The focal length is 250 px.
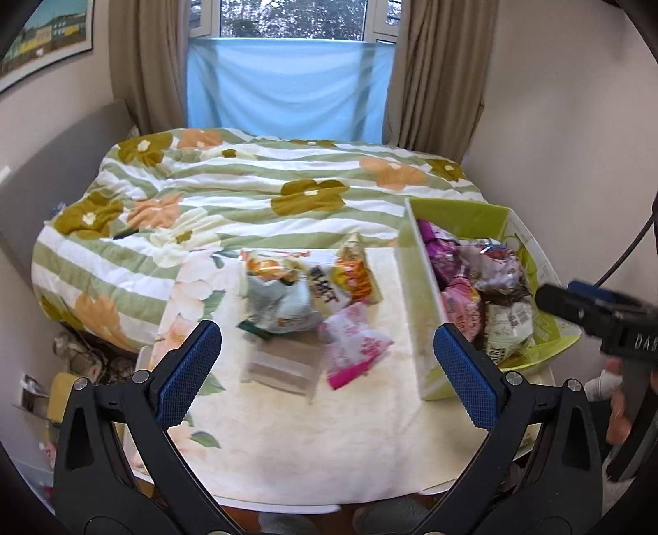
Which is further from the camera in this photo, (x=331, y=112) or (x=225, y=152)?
(x=331, y=112)

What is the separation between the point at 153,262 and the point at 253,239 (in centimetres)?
35.3

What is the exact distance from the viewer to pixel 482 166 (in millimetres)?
1220

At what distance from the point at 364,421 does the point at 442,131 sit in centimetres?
161.9

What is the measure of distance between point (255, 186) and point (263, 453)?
2.936ft

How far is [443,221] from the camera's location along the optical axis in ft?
1.491

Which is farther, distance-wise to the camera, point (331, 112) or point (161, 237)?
point (331, 112)

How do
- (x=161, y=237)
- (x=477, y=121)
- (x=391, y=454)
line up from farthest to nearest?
(x=477, y=121) → (x=161, y=237) → (x=391, y=454)

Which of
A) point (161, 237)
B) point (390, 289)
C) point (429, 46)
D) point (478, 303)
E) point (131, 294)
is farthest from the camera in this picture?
point (429, 46)

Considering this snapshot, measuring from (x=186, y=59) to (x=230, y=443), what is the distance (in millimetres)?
1751

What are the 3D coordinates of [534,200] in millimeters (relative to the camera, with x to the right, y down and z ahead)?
(916, -243, 841)

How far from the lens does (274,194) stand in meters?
0.929

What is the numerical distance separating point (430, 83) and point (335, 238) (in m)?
1.154

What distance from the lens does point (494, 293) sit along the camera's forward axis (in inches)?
12.04

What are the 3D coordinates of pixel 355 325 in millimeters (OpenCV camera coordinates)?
(35, 95, 330)

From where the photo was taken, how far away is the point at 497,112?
1006 millimetres

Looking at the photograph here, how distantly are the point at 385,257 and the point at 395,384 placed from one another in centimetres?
25.9

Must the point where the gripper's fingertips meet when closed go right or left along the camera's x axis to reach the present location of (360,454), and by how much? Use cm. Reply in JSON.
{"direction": "right", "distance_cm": 4.0}

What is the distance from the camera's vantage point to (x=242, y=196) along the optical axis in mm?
909

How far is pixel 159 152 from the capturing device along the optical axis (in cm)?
95.9

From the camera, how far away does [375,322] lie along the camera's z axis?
0.401 meters

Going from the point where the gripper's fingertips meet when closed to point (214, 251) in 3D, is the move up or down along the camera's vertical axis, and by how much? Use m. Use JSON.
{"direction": "up", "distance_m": 0.041}

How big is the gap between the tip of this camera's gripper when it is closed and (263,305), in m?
0.207

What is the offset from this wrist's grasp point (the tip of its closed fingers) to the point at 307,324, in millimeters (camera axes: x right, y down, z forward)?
(-29, 57, 192)

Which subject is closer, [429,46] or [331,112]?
[429,46]

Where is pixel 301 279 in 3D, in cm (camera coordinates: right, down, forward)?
(-3.6, 3.2, 32.2)

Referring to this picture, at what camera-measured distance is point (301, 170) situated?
1.020 m
